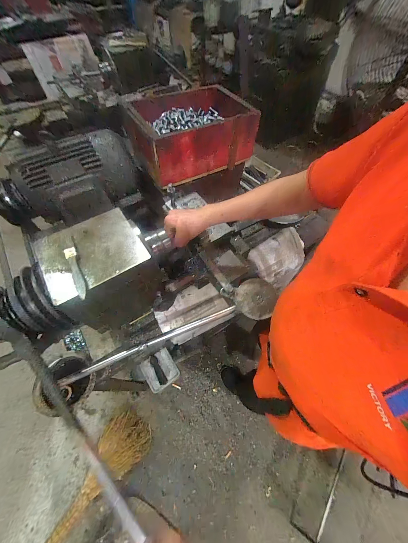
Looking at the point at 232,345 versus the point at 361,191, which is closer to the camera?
the point at 361,191

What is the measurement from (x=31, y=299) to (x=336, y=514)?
5.112ft

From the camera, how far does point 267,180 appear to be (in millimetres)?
946

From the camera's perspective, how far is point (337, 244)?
252 millimetres

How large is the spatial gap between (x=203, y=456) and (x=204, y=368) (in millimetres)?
396

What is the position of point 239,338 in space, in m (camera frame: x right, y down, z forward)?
(0.219, 0.405, 1.292)

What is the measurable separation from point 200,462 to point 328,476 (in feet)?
1.995

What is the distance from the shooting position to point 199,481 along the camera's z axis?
3.352 feet

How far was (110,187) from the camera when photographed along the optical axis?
651mm

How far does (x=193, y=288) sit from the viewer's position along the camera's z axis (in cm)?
65.7

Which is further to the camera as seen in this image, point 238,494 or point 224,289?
point 238,494

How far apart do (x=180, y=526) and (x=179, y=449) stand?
25.0 cm

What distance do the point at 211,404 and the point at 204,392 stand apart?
69 mm

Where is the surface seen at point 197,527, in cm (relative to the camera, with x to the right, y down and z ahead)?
(-2.2, 109.1, 92.5)

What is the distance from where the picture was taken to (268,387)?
1.528 feet

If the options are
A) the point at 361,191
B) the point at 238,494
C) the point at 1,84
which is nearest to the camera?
the point at 361,191

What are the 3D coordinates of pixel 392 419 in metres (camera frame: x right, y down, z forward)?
(0.152, 0.119, 0.167)

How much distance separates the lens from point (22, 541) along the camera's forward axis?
93.0cm

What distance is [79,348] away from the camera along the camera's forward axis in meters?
0.607

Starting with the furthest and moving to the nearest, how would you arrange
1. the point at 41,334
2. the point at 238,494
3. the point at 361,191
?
1. the point at 238,494
2. the point at 41,334
3. the point at 361,191

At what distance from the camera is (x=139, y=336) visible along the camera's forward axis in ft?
2.057

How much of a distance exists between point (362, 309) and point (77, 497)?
1415 mm

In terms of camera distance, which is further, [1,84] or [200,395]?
[200,395]
